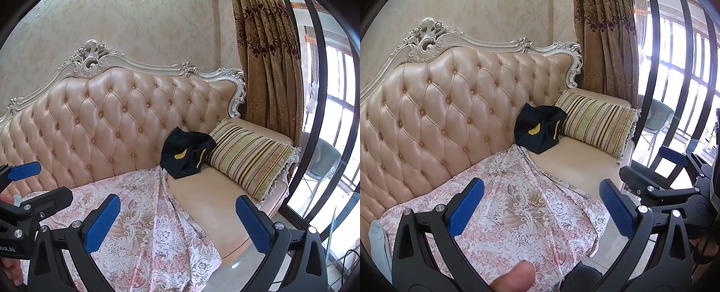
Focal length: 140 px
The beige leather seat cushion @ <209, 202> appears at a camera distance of 51.0 cm.
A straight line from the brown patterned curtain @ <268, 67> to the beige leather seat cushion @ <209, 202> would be 81.8 cm long.
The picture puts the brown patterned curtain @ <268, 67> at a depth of 57.2 cm.
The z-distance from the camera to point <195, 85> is 81.4 cm.
